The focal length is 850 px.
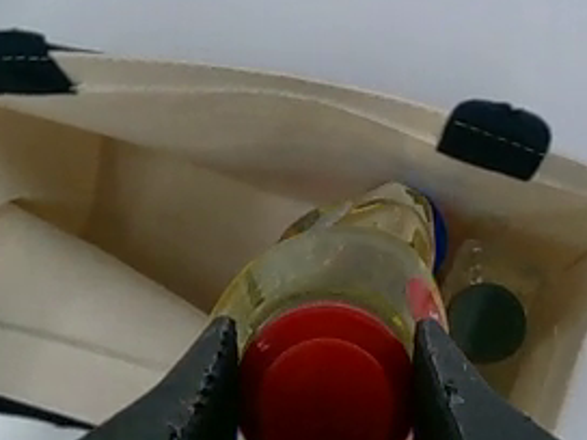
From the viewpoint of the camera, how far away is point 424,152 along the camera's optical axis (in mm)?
349

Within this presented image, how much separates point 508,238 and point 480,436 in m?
0.309

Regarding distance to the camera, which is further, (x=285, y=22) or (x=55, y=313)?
(x=285, y=22)

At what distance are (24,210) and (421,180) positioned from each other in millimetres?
195

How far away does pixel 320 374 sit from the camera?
0.127 metres

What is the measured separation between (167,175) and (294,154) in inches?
7.22

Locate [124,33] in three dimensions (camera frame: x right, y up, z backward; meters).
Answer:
(-0.117, 0.130, -0.598)

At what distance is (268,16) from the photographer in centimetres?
59.6

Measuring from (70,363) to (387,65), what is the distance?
1.062 feet

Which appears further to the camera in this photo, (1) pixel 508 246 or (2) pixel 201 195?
(2) pixel 201 195

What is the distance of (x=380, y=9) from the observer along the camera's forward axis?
0.593 metres

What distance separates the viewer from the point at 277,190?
0.538 m

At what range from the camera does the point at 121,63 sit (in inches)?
13.11

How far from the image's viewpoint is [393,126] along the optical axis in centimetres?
33.6

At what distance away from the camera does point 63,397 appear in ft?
1.143

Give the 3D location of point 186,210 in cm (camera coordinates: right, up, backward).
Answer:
(-7.0, 0.7, -56.7)

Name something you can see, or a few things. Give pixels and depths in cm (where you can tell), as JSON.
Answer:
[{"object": "dark cap", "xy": [484, 320], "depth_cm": 37.1}, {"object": "blue cap", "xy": [439, 229]}, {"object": "yellow bottle", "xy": [329, 391], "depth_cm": 12.7}]

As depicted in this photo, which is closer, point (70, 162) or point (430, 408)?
point (430, 408)
